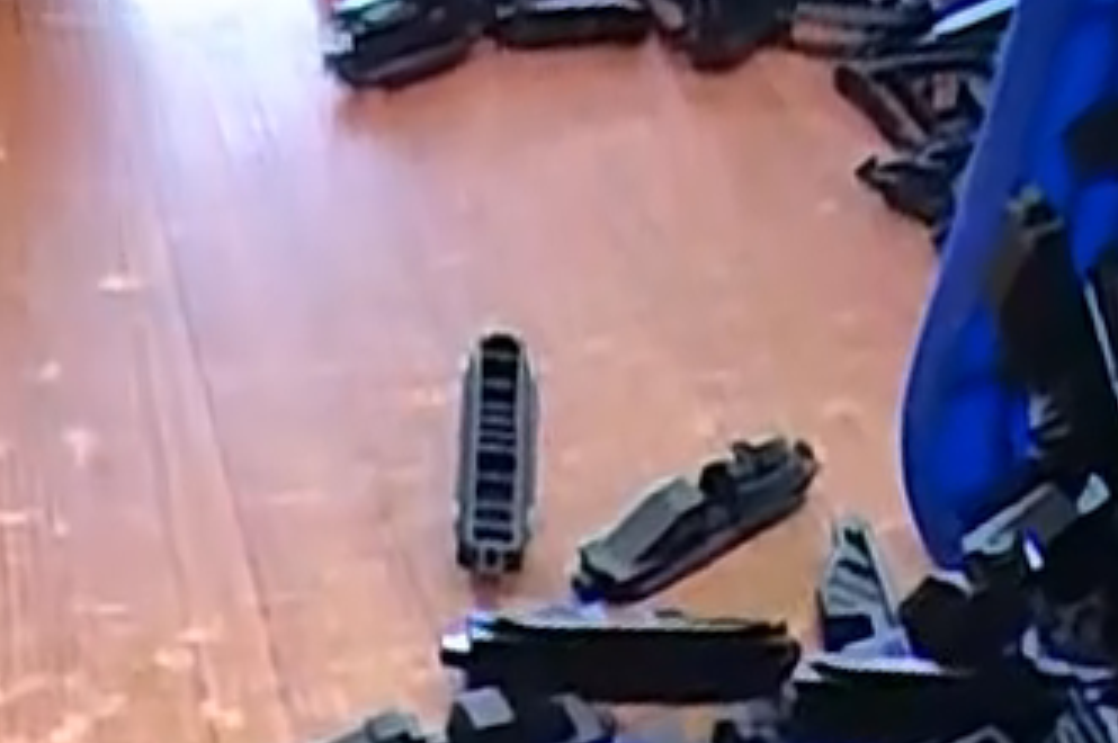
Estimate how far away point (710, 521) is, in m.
0.524
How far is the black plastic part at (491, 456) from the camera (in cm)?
53.1
